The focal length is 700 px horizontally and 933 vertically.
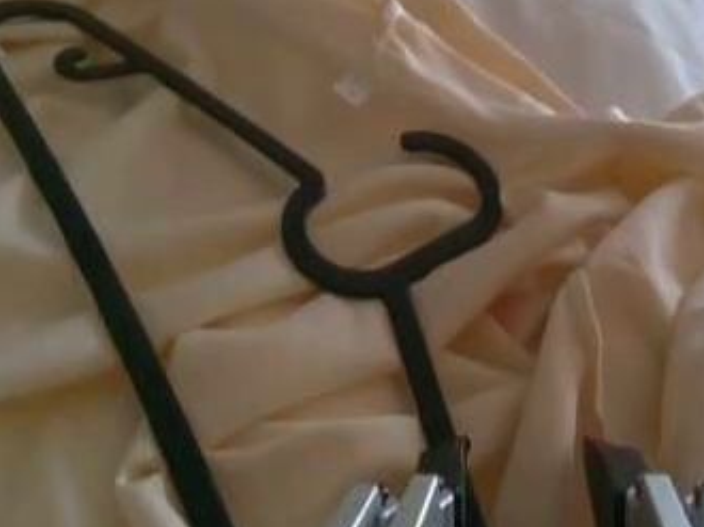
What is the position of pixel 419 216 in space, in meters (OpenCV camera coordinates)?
(0.029, -0.015, 0.292)

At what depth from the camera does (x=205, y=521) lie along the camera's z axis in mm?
210

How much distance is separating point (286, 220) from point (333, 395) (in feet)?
0.23

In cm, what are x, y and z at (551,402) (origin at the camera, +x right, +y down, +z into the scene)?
(6.6, 3.4, 22.0)

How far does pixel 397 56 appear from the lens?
13.52 inches

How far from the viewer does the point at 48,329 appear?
0.25 metres

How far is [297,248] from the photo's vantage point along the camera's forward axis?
11.08 inches

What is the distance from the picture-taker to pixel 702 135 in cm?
30.5

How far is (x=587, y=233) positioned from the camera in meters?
0.27

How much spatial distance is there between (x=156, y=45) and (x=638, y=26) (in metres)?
0.34

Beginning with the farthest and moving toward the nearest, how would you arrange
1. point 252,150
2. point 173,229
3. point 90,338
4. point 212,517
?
point 252,150, point 173,229, point 90,338, point 212,517

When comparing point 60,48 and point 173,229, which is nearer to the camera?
point 173,229

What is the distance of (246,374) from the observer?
0.792 feet

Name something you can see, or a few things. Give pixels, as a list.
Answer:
- clothes hanger (139, 346)

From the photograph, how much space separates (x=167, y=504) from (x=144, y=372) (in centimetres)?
3.9

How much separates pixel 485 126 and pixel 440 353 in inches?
4.08

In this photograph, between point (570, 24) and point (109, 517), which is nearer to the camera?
point (109, 517)

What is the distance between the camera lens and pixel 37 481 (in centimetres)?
21.8
